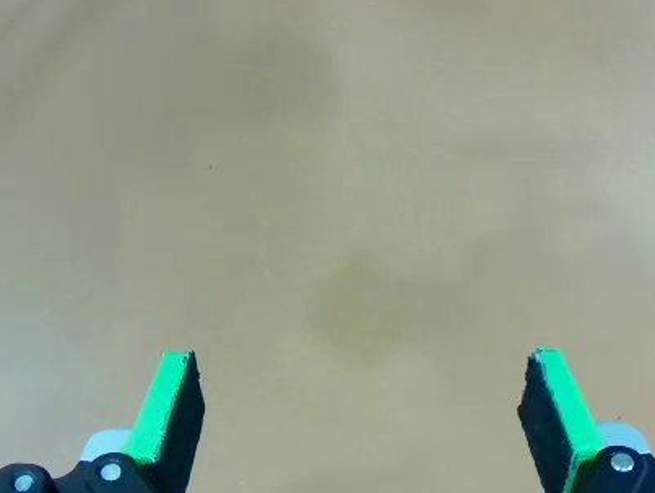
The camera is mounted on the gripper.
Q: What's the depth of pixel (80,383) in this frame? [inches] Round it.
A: roughly 11 inches
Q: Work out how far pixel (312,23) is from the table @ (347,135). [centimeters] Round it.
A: roughly 7 centimeters
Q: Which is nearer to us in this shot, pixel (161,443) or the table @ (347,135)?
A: pixel (161,443)
